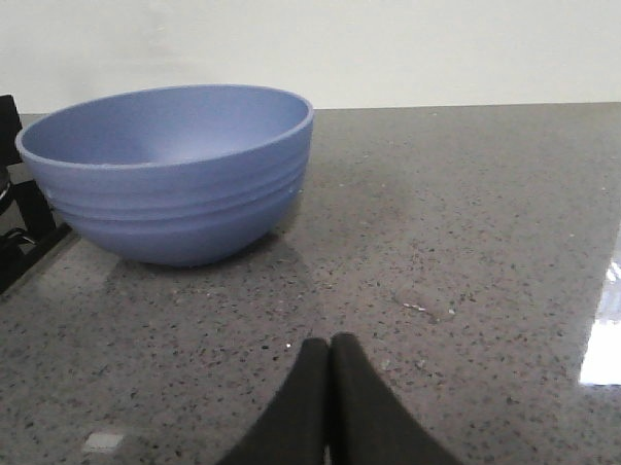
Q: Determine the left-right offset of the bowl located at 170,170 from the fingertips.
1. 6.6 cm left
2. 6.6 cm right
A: 1.
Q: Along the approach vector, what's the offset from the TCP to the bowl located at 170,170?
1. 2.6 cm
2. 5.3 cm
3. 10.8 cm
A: 3.
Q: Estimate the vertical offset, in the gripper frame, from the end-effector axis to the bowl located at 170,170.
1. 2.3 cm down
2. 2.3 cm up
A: 2.
